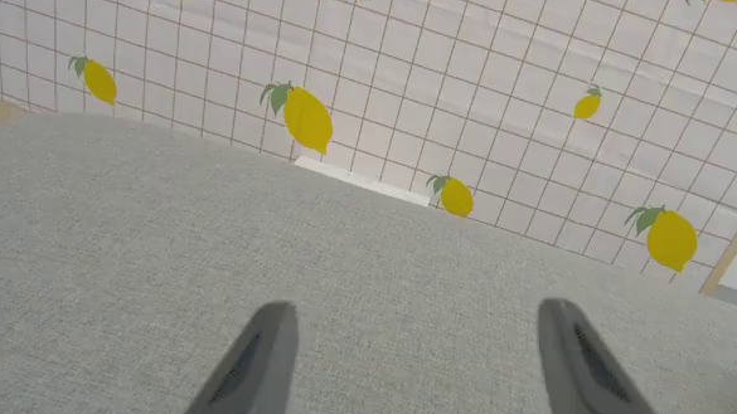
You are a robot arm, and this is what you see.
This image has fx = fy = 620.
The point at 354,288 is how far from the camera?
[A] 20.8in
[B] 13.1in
[B] 13.1in

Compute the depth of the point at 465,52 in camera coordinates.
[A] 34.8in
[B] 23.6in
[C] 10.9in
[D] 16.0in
[A] 34.8in

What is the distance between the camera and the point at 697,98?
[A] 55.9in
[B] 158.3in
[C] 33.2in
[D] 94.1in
[C] 33.2in

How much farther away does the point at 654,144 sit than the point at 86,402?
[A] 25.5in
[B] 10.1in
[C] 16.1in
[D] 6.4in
[A] 25.5in

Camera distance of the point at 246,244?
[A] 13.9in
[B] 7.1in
[A] 13.9in

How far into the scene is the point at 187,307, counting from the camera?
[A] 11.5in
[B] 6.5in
[A] 11.5in

